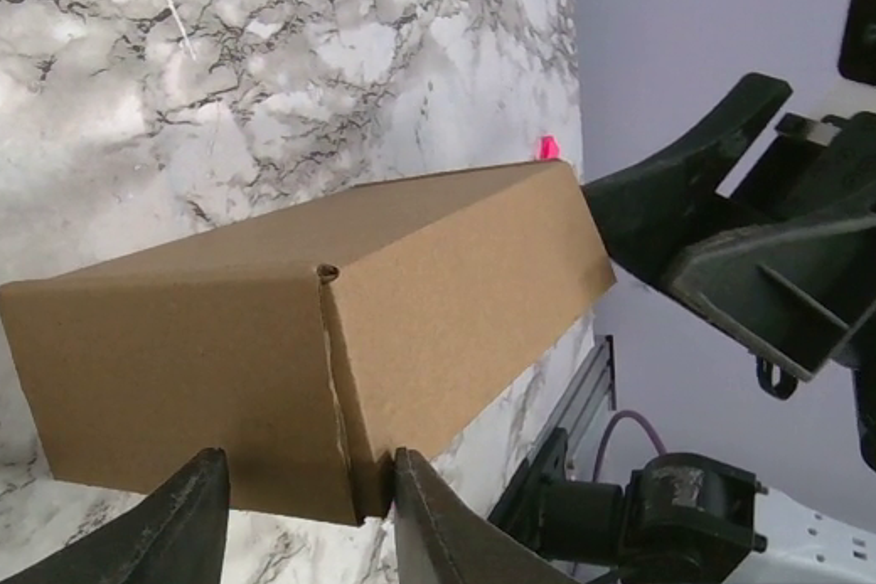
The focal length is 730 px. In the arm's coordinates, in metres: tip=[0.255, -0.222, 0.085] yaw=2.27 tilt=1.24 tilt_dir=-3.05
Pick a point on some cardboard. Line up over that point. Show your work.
Cardboard: pixel (302, 339)
Spot straight below the gripper: (137, 453)
Error right in the picture ~ -0.014 m (measured parallel to the ground, though from here the point appears right of the landing spot)
Error up in the picture ~ 0.024 m
Picture right, in the arm's axes = (cos(yaw), sin(yaw)) = (cos(2.27), sin(2.27)) = (-0.644, 0.765)
Picture up, in the arm's axes = (-sin(yaw), cos(yaw)) = (-0.765, -0.644)
Move = error right * picture right + error up * picture up = -0.014 * (-0.644, 0.765) + 0.024 * (-0.765, -0.644) = (-0.009, -0.026) m
Goal = tip + move = (0.255, -0.222) + (-0.009, -0.026) = (0.246, -0.248) m
Length of the move = sqrt((-0.009)**2 + (-0.026)**2) = 0.028 m
Lined up already (within 0.02 m)? 0.028 >= 0.02, so no
